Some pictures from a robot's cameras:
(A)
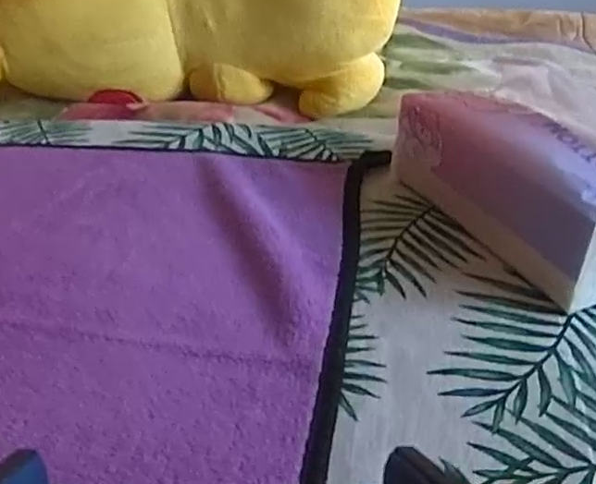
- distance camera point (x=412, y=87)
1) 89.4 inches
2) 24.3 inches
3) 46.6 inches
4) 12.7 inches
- 2)
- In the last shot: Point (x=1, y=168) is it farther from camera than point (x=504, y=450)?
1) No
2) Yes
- 2)
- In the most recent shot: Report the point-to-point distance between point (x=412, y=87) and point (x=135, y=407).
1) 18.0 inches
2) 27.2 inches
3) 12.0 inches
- 1)
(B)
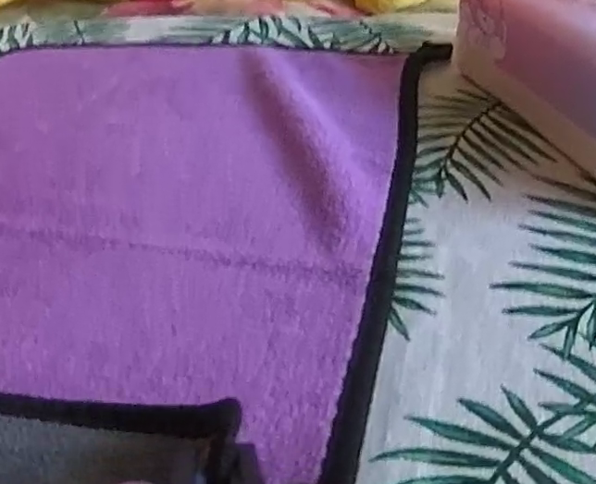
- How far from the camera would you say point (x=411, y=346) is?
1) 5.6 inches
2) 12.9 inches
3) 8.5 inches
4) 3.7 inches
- 3)
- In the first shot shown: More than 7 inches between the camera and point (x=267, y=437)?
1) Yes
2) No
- 1)
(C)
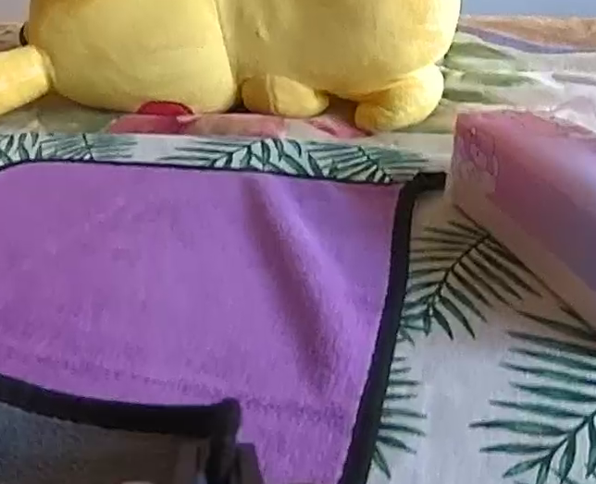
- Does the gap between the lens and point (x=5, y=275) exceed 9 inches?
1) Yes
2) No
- 1)
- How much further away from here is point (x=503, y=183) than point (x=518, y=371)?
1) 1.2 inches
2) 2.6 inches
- 2)
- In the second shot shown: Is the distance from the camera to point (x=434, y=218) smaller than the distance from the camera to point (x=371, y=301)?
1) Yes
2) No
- 2)
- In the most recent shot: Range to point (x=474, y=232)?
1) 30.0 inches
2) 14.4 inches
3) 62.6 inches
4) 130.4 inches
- 2)
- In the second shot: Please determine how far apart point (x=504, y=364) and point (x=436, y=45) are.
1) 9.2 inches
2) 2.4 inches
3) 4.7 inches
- 1)
